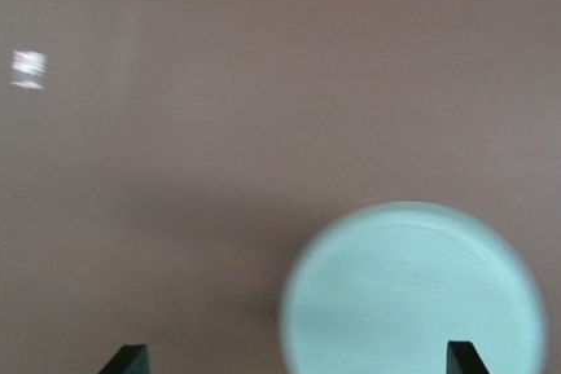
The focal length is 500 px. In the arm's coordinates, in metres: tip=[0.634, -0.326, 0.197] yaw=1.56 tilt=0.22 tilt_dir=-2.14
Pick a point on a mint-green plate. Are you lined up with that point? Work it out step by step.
Mint-green plate: pixel (403, 278)
Going straight down, the gripper lands at: (368, 260)
Offset right in the image ~ 0.023 m
Offset up in the image ~ -0.013 m
Image right, in the arm's axes = (cos(yaw), sin(yaw)) = (cos(1.56), sin(1.56)) = (0.011, 1.000)
Image up, in the arm's axes = (-sin(yaw), cos(yaw)) = (-1.000, 0.011)
Move = offset right * image right + offset up * image up = 0.023 * (0.011, 1.000) + (-0.013) * (-1.000, 0.011) = (0.013, 0.023) m
Target = tip + move = (0.634, -0.326) + (0.013, 0.023) = (0.647, -0.303) m
Length of the move = sqrt(0.013**2 + 0.023**2) = 0.026 m
Lined up (within 0.02 m)? 0.026 >= 0.02, so no
